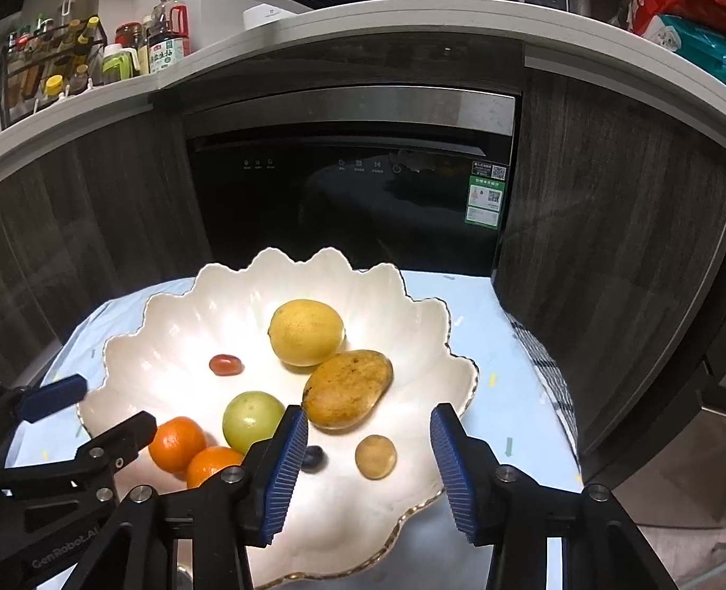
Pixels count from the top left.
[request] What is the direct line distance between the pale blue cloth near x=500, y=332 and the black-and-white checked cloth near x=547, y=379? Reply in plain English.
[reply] The pale blue cloth near x=500, y=332 and the black-and-white checked cloth near x=547, y=379 are 6.4 cm apart.
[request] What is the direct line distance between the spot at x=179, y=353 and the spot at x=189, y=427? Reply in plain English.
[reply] The spot at x=179, y=353 and the spot at x=189, y=427 are 9.9 cm apart.
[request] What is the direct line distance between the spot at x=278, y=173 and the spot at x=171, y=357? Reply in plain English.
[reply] The spot at x=278, y=173 and the spot at x=171, y=357 are 34.7 cm apart.
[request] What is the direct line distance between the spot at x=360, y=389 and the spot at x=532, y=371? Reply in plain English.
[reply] The spot at x=360, y=389 and the spot at x=532, y=371 are 15.2 cm apart.
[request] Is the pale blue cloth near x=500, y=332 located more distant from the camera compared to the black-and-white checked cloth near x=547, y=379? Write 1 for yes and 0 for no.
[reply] 1
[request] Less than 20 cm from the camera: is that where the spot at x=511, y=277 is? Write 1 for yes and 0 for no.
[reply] 0
